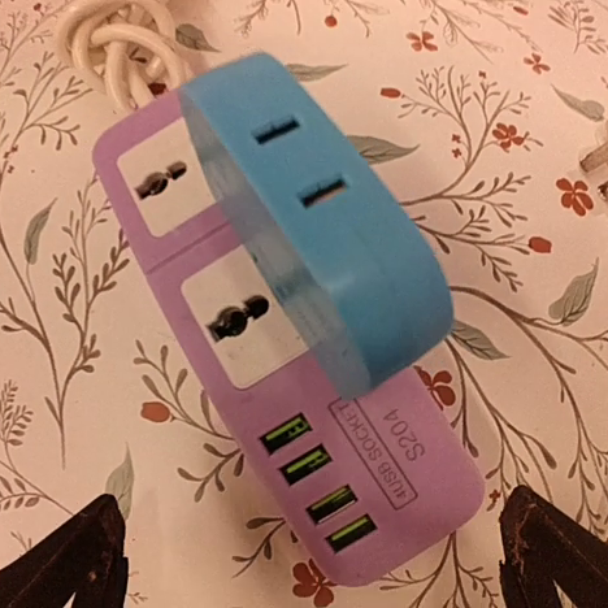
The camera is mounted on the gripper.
Measured left/right from the fingertips, the purple power strip sits 2.5 cm right.
The gripper's remaining advance to be level with the purple power strip is 1.1 cm.
